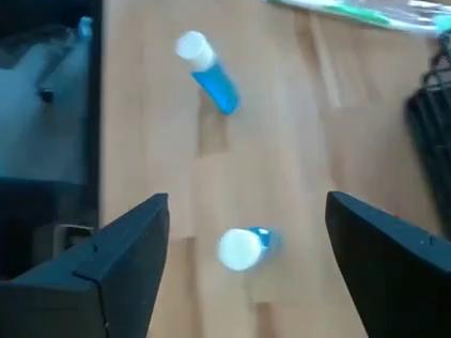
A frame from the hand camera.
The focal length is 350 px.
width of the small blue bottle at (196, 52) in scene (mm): 23
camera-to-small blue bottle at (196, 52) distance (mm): 246
